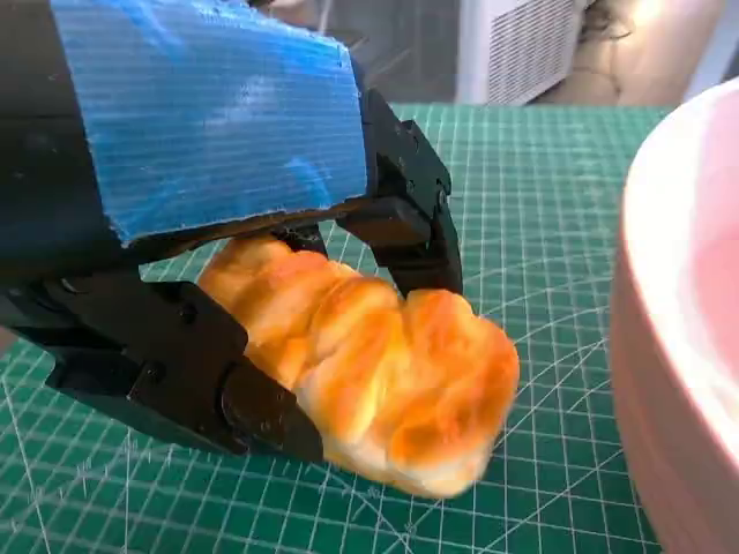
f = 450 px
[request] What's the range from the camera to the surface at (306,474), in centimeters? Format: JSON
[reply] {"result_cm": 14.8}
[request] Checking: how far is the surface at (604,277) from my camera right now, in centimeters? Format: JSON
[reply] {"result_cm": 19.4}
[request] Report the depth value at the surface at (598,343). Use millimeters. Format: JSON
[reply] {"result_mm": 172}
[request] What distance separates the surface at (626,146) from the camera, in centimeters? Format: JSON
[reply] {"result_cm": 26.0}
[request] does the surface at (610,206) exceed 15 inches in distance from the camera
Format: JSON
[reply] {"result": false}
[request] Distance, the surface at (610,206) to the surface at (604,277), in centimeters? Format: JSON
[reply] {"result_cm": 5.1}
